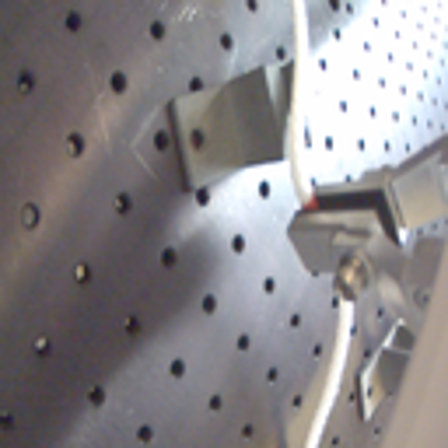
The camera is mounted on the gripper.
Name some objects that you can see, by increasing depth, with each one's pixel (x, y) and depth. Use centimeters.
1. white cable: [295, 124]; 13.4 cm
2. metal bracket: [222, 131]; 15.2 cm
3. metal bracket: [386, 365]; 23.2 cm

